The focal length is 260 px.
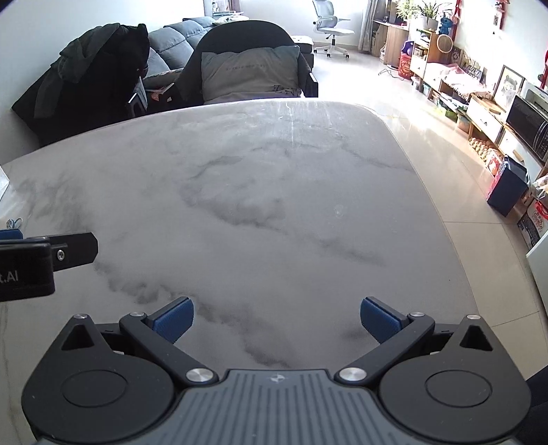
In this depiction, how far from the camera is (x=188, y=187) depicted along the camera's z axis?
9.74 inches

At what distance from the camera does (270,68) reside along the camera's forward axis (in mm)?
844

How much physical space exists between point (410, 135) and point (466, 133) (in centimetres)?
80.2

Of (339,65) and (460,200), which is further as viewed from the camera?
(339,65)

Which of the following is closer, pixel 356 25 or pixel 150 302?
pixel 150 302

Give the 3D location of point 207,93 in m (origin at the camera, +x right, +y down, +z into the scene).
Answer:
(-0.260, -0.510, 0.918)

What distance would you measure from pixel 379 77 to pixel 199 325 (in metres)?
3.73

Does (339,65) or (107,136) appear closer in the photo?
(107,136)

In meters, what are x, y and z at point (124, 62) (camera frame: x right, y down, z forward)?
(-0.574, -0.628, 0.744)

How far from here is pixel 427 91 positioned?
8.027 feet

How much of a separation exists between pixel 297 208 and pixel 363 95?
2726mm

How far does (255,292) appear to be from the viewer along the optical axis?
0.563ft

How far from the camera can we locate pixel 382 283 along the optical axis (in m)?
0.17

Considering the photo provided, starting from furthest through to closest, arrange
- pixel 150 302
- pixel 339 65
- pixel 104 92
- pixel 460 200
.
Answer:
pixel 339 65, pixel 460 200, pixel 104 92, pixel 150 302

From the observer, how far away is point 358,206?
0.729 feet

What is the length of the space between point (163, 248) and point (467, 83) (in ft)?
9.53

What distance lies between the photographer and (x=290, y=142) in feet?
0.96

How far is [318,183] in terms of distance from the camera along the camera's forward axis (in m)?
0.24

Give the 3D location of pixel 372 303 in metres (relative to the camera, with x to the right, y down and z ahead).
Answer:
(0.048, 0.039, 0.115)

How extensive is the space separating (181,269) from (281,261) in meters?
0.07

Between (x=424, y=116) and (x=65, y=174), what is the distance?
2.80m

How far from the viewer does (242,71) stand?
85.6cm

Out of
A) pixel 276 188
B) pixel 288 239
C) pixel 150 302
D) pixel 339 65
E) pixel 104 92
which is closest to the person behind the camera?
pixel 150 302
